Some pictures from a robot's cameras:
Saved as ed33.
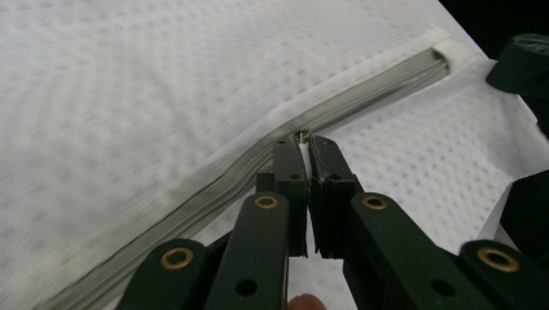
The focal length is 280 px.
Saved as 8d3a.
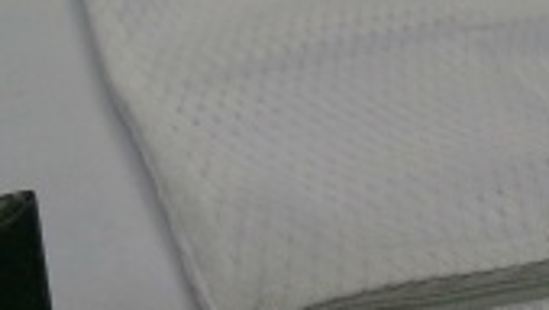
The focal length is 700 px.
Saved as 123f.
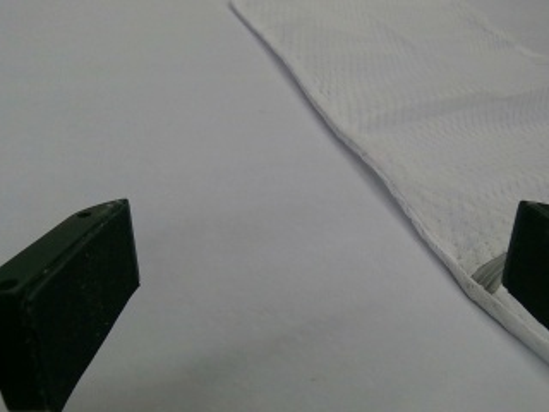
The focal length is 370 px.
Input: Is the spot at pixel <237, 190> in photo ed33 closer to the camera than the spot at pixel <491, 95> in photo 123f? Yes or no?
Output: Yes.
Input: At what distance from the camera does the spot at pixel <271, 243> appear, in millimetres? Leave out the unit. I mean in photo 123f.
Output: 174
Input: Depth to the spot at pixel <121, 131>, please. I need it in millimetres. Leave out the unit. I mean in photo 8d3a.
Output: 237
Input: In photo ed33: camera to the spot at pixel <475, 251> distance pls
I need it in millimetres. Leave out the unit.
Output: 58
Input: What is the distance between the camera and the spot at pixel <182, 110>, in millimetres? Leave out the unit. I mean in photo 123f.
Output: 230
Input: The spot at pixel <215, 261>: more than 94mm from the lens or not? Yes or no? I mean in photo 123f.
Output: Yes.
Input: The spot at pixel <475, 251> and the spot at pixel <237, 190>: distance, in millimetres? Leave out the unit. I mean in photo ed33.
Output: 84
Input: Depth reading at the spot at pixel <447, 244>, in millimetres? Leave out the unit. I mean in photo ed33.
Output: 163
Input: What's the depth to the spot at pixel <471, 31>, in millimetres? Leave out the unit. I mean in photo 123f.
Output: 389
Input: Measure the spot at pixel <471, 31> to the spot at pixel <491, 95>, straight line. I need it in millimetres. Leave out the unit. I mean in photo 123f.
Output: 133
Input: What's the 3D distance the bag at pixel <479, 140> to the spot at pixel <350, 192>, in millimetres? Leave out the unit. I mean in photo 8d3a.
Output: 56
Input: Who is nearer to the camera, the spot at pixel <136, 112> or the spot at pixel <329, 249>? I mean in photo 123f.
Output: spot at pixel <329, 249>
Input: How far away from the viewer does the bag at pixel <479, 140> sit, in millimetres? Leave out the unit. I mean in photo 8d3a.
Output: 245
